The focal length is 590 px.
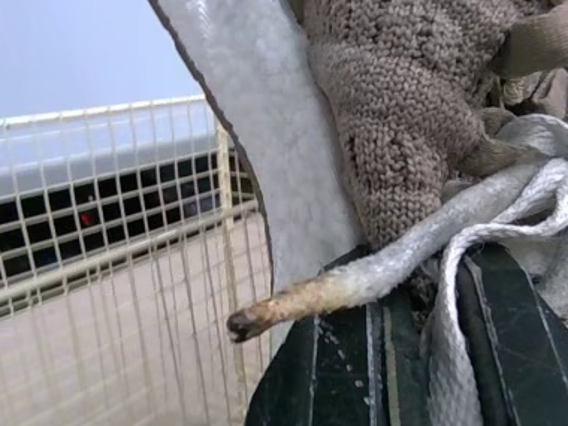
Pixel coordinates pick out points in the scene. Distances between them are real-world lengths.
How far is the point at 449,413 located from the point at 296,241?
44mm

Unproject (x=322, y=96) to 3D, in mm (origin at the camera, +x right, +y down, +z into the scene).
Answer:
(6, -19, 95)

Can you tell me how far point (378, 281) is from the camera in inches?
2.84

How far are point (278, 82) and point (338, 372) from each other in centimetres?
5.4

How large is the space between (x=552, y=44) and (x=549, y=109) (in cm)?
1.9

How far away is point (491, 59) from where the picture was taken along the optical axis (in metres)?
0.090

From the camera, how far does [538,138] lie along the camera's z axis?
9.1 centimetres

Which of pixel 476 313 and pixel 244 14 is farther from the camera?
pixel 244 14

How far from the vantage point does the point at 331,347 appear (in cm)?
6.6

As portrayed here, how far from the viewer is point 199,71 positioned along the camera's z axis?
111 mm

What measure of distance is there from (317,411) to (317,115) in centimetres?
5.0

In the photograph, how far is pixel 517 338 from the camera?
0.206 ft

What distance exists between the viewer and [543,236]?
0.078 m

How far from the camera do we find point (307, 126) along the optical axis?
0.096m

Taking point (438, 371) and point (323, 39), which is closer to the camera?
point (438, 371)

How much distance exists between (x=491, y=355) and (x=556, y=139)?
4.5 centimetres

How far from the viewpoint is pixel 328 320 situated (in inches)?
2.72

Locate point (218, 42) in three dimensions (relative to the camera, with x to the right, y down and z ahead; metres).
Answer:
(-0.011, -0.030, 0.107)

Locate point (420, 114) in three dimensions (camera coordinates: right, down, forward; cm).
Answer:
(2.0, -1.5, 8.5)

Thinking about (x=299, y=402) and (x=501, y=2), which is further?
(x=501, y=2)
